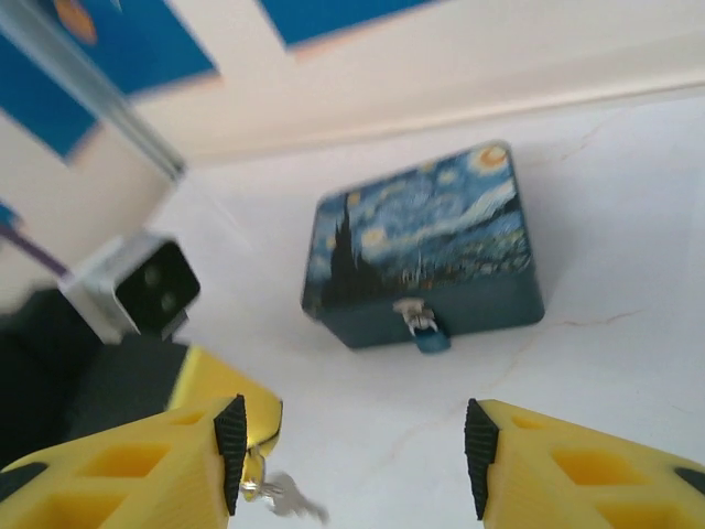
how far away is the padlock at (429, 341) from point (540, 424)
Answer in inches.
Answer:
10.2 inches
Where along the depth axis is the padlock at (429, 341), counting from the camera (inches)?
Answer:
13.1 inches
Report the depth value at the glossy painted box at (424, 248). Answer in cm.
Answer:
31.5 centimeters
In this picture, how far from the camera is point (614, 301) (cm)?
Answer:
30.4 centimeters
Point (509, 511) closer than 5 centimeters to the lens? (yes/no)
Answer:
no
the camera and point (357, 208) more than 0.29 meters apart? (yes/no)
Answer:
yes
